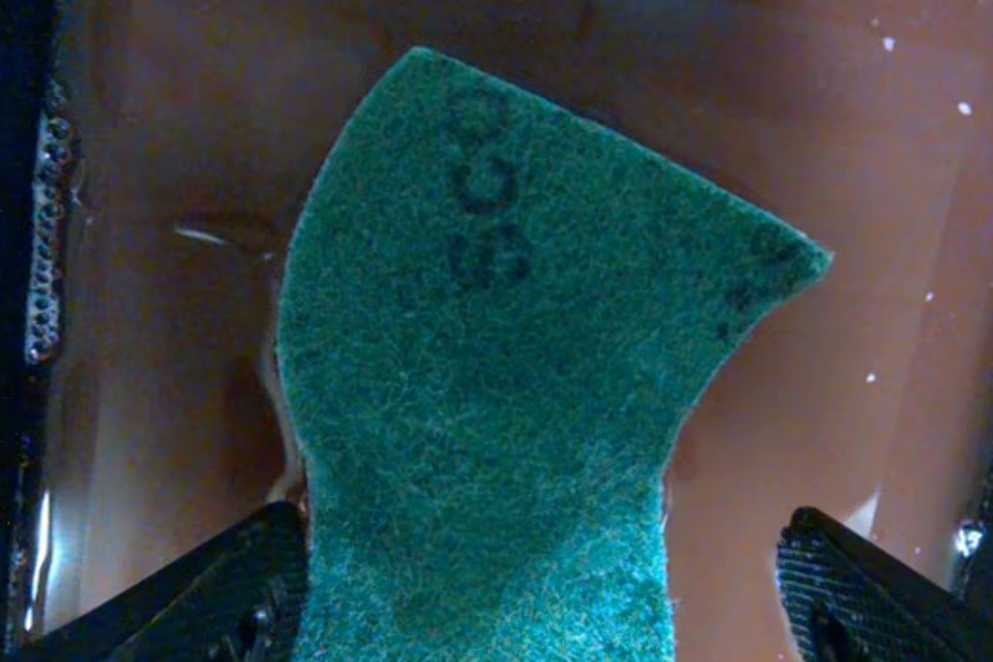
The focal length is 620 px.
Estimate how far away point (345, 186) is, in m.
0.080
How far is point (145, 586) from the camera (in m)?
0.066
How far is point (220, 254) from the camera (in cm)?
9.5
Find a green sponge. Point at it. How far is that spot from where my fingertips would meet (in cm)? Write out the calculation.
Where the fingertips would meet: at (538, 539), depth ≈ 9.5 cm
Green sponge: at (532, 281), depth ≈ 8.2 cm
Forward = object depth - fingertip depth = 8.2 - 9.5 = -1.3 cm
Right of the fingertips ≈ -0.1 cm
Down from the fingertips ≈ -3.9 cm
Straight-line distance = √(forward² + right² + down²) = √((-1.3)² + (-0.1)² + (-3.9)²) = 4.1 cm
